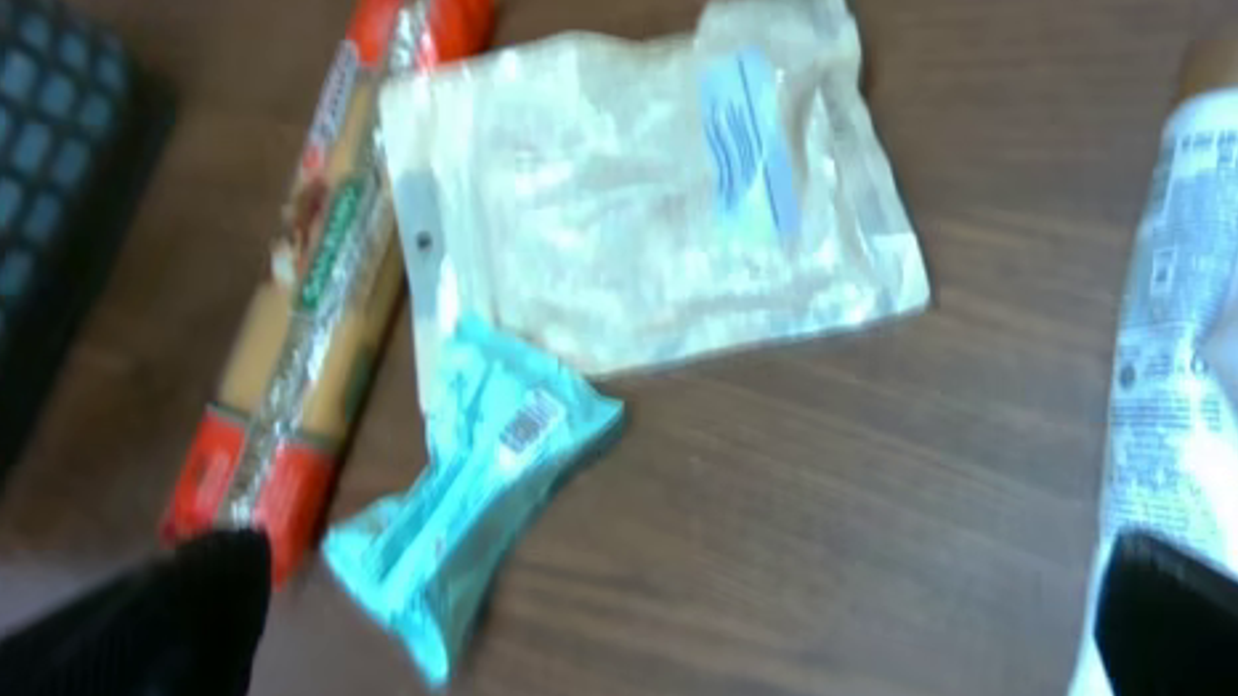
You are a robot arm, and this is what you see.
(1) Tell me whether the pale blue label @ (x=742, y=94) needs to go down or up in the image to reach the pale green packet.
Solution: Down.
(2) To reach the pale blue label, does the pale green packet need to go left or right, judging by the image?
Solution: Right.
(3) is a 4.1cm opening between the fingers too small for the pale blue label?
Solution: No.
